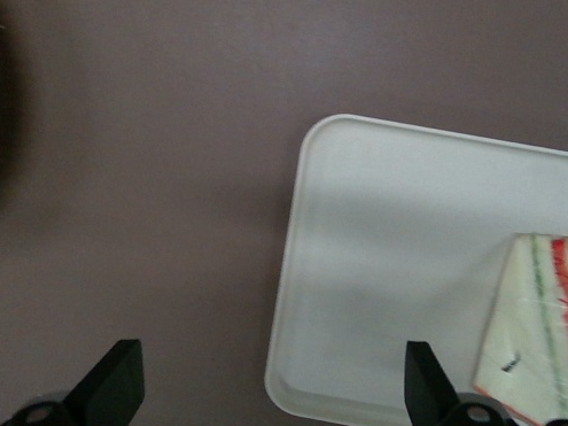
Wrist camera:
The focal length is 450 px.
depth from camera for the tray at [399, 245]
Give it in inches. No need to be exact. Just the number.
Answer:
14
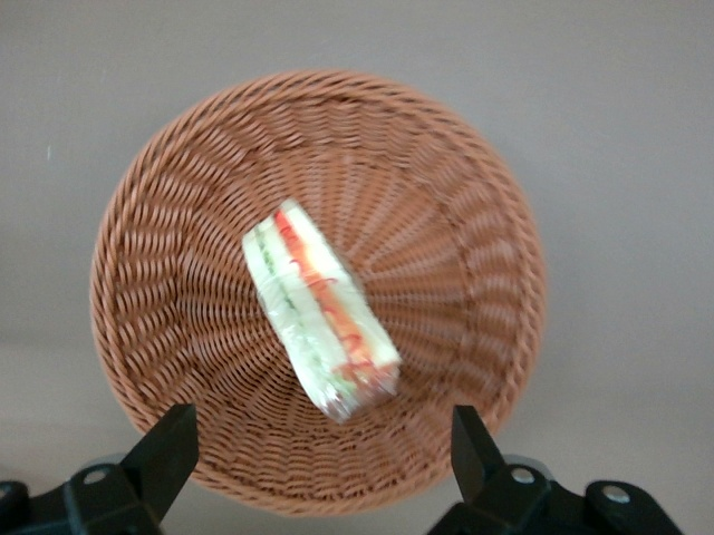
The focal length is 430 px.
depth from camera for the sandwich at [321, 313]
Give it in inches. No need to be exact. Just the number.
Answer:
9
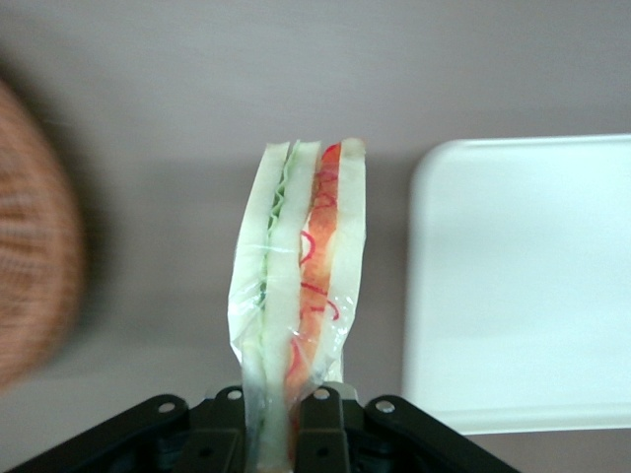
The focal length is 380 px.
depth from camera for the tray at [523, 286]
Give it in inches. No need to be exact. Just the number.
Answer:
12
